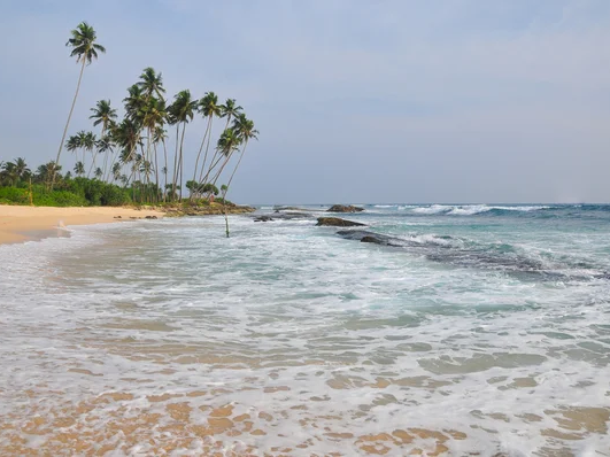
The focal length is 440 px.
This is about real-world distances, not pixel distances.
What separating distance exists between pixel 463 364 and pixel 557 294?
4366mm

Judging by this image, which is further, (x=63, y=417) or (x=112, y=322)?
(x=112, y=322)

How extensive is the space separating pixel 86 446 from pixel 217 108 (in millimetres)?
60605

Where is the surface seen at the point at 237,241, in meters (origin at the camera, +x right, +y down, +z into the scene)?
(-2.79, 0.55, 18.13)

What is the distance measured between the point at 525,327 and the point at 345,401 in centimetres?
318

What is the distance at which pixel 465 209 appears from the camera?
70.0 m

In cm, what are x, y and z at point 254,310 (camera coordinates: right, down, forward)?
(-69, 111, 598)

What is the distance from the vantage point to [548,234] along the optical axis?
72.1 ft

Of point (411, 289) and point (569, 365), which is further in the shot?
point (411, 289)

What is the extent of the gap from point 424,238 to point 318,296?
13.2 m

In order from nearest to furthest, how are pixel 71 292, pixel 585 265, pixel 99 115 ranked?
pixel 71 292 → pixel 585 265 → pixel 99 115

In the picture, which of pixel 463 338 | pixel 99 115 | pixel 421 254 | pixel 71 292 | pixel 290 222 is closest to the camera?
pixel 463 338

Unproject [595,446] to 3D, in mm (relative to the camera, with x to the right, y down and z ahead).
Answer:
(1644, 1233, 2558)

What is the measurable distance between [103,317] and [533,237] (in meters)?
20.0

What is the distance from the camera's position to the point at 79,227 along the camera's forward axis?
2426 centimetres

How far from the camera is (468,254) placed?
526 inches

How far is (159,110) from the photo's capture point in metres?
54.3

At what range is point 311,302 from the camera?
260 inches

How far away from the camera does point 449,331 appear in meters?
5.13

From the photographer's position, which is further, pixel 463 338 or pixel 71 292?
pixel 71 292

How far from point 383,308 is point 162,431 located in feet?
14.0

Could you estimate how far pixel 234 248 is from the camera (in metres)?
15.1

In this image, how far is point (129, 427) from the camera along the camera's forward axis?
2.51 meters
